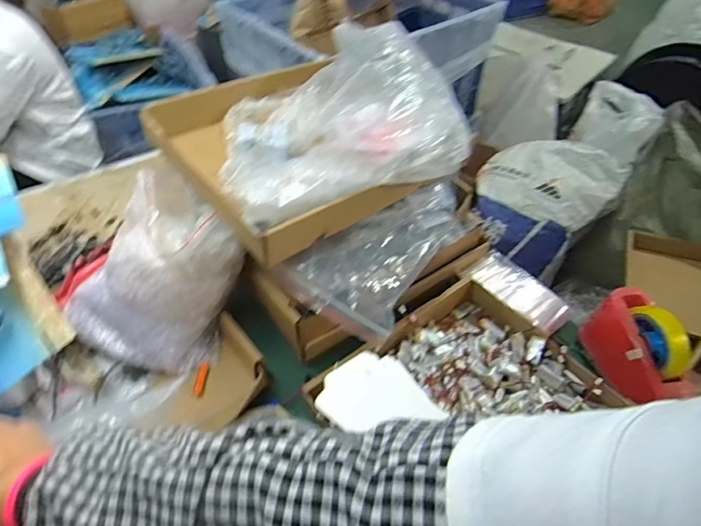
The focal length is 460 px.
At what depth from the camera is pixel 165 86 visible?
220.0 cm

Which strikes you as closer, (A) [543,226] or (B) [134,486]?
(B) [134,486]

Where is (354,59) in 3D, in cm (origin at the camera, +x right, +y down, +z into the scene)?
(0.6, -31.4, 71.3)

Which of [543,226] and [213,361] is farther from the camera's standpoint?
[543,226]

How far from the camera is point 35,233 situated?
0.932m

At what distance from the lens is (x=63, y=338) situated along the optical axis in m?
0.606

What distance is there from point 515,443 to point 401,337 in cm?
51.2

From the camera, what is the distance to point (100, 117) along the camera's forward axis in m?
2.056

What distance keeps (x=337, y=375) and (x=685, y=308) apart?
124.5 centimetres

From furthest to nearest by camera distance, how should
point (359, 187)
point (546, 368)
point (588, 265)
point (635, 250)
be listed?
1. point (588, 265)
2. point (635, 250)
3. point (546, 368)
4. point (359, 187)

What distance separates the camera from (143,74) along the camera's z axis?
84.28 inches

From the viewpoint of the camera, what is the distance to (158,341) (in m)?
0.641

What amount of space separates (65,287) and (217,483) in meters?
0.585

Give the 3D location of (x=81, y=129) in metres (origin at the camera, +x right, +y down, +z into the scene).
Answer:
(-0.779, -0.385, 1.309)

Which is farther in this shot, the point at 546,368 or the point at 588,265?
the point at 588,265

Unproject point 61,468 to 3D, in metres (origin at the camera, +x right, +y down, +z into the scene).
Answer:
(-0.175, 0.125, 0.274)

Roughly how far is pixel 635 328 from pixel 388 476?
58.8 cm

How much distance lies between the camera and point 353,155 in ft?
2.072

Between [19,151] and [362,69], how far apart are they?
1.035 m

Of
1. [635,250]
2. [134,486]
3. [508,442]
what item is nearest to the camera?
[508,442]

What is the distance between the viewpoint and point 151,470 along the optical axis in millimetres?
253

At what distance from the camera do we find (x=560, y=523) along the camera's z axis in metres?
0.170

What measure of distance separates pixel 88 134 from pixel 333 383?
3.986 feet
